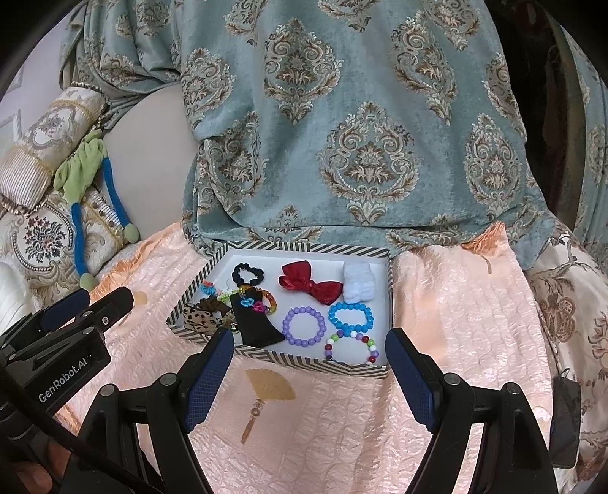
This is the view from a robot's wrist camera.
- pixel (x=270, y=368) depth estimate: 0.283 meters
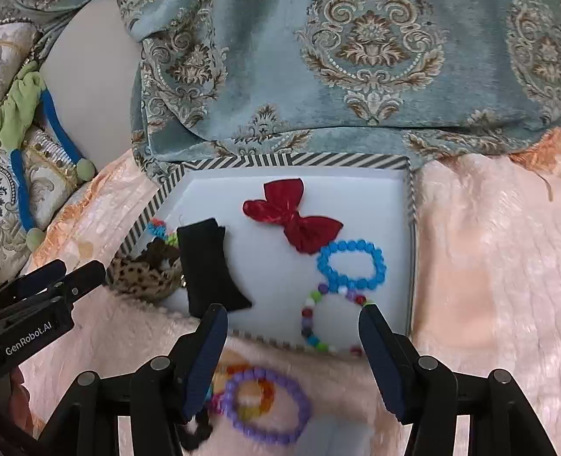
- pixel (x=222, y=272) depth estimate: 0.244 meters
